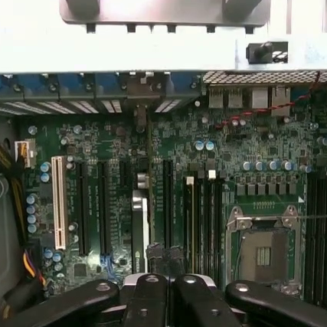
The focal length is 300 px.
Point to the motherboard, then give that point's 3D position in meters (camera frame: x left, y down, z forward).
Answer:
(241, 143), at (-0.074, -0.019, 0.296)

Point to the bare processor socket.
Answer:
[263, 253]

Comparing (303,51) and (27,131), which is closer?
(303,51)

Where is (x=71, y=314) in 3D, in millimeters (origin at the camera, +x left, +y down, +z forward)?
(27, 44, 86)

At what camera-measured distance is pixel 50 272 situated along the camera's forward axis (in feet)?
0.931

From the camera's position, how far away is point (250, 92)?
0.269 m

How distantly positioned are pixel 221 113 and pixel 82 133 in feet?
0.434

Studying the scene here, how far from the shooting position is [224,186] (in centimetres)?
29.6

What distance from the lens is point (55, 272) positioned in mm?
285

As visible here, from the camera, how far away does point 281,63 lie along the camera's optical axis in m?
0.142

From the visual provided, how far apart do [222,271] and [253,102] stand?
0.542 feet

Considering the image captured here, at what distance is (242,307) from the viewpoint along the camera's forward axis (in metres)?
0.097

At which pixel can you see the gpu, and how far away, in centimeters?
[139,231], 22.2 centimeters

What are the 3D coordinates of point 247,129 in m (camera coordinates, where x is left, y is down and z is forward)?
(-0.081, -0.033, 0.295)

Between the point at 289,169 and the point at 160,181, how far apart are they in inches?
4.92

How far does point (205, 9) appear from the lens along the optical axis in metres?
0.300

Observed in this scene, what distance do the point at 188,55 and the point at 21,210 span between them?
0.213 m

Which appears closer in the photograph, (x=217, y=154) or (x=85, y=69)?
(x=85, y=69)

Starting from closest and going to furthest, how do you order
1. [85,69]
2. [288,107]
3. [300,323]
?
[300,323] → [85,69] → [288,107]

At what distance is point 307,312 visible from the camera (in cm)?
8.8
